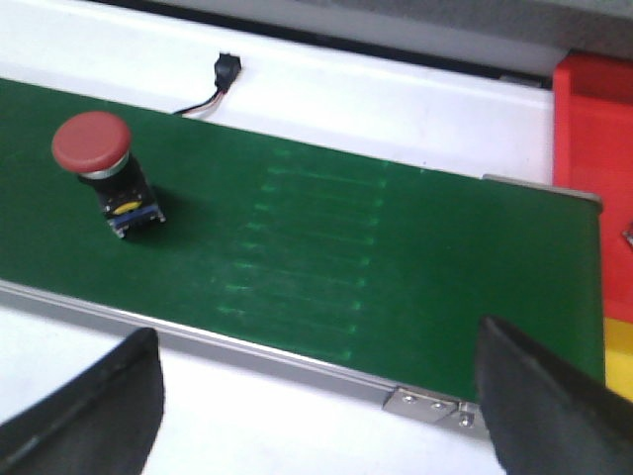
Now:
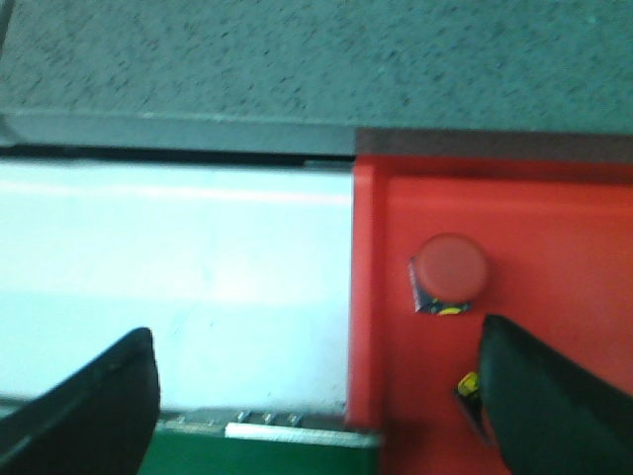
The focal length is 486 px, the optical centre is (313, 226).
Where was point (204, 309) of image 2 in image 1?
[420, 152]
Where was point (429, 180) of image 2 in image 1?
[600, 101]
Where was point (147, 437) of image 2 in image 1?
on the gripper
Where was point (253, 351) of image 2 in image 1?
hidden
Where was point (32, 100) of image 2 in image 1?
out of view
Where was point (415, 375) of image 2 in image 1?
hidden
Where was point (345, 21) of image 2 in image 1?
out of view
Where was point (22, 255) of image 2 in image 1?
[278, 96]
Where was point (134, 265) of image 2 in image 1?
[365, 117]
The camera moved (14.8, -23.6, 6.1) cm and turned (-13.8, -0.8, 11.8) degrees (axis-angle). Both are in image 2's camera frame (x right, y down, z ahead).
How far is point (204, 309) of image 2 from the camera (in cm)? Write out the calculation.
Match in image 1: (420, 152)
Lens distortion: small
Corrected for the turn = (420, 152) rotated by (13.8, 0.8, -11.8) degrees = (404, 2)
Disparity in y = 2 - 309 = -307 px
Pixels from centre = 2 - 226 = -224 px
Depth = (focal length * move down - pixels from centre * move ahead) / disparity = (486 * (-23.6) - (-224) * 6.1) / (-307) = (-11469.6 - (-1366.4)) / (-307) = -10103.2 / (-307) = 32.9 cm
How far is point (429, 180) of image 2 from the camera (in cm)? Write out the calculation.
Match in image 1: (600, 101)
Lens distortion: small
Corrected for the turn = (600, 101) rotated by (13.8, 0.8, -11.8) degrees = (595, -103)
Disparity in y = -103 - 180 = -283 px
Pixels from centre = -103 - 226 = -329 px
Depth = (focal length * move down - pixels from centre * move ahead) / disparity = (486 * (-23.6) - (-329) * 6.1) / (-283) = (-11469.6 - (-2006.9)) / (-283) = -9462.7 / (-283) = 33.4 cm
